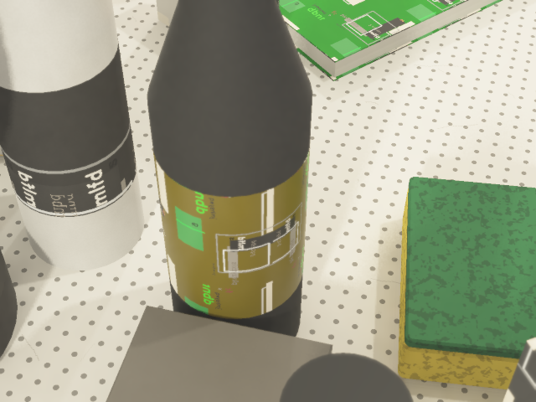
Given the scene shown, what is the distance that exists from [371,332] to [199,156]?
15.4 centimetres

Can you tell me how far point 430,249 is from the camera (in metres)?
0.407

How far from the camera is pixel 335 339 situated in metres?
0.411

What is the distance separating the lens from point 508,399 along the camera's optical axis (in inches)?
8.99

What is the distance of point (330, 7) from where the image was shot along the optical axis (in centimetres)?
56.6

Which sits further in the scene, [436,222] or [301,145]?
[436,222]

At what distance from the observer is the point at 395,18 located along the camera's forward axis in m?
0.558

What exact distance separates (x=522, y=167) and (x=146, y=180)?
208 mm

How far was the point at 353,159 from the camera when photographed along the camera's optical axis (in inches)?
19.40

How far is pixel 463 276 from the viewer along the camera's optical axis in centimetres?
39.6

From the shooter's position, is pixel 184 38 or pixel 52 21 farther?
pixel 52 21

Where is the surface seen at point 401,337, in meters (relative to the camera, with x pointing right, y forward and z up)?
(0.060, 0.394, -0.061)

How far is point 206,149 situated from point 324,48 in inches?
10.02

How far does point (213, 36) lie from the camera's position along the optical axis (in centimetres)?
28.0

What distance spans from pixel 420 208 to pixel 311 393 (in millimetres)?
241

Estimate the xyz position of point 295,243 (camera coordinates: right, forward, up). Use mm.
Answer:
(11, 355, -17)

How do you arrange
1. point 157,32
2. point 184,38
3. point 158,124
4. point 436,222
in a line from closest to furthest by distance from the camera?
point 184,38, point 158,124, point 436,222, point 157,32

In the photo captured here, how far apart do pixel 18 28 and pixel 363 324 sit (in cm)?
20.5

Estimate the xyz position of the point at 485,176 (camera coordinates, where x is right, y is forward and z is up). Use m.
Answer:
(0.120, 0.484, 0.014)

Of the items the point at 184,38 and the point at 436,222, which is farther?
the point at 436,222

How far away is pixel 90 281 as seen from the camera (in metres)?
0.433

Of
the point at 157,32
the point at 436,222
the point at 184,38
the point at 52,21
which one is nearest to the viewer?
the point at 184,38

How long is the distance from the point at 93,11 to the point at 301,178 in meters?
0.106
